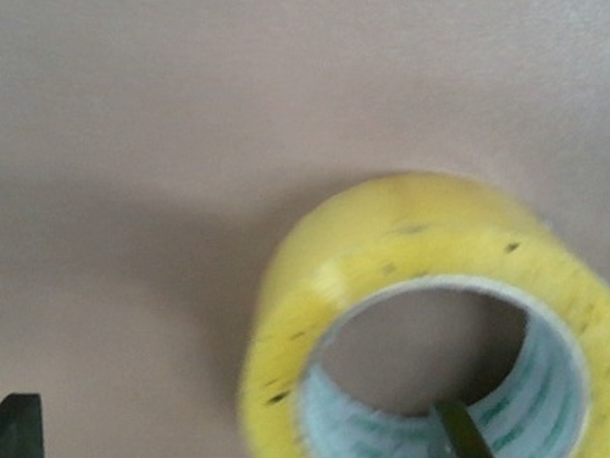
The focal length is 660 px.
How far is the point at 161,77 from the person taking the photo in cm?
20.0

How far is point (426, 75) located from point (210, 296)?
0.102 metres

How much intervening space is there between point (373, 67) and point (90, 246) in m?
0.111

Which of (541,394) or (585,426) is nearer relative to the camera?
(585,426)

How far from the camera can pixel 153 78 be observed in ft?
0.657

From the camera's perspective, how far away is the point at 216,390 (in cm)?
23.9

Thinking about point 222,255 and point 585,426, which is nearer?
point 585,426

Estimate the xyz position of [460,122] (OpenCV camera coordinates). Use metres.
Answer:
(0.048, -0.033, 0.204)

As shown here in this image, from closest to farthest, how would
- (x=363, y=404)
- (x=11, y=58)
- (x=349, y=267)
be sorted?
(x=349, y=267)
(x=11, y=58)
(x=363, y=404)

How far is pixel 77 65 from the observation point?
0.199 meters

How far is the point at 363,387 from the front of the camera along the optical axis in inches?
9.32

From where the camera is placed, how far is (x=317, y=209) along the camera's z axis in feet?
0.690

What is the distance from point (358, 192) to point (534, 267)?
0.192 ft

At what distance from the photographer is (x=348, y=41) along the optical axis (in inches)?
7.70

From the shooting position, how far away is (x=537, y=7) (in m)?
0.191

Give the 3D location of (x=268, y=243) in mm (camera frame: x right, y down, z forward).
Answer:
(-12, 5, 219)

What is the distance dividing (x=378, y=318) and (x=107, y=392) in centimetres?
10.2
